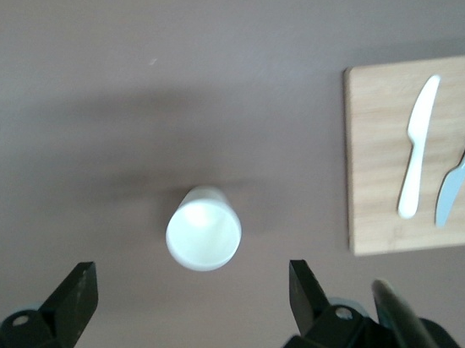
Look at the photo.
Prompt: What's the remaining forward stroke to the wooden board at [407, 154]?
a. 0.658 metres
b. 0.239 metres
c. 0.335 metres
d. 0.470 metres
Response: b

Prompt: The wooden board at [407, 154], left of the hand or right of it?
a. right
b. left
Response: a

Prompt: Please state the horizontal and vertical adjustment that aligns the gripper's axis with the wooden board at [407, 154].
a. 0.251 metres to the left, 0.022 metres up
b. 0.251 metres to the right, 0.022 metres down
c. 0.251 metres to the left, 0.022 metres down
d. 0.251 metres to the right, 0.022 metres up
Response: d

